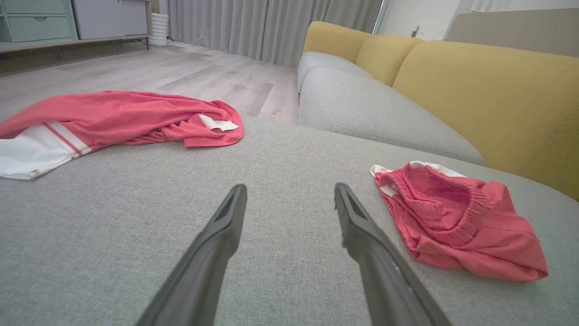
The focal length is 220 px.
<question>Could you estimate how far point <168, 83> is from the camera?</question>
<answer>164.9 centimeters.</answer>
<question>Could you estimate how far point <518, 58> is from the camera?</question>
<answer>71.5 centimeters.</answer>
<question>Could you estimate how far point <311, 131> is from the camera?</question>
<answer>44.0 centimeters.</answer>
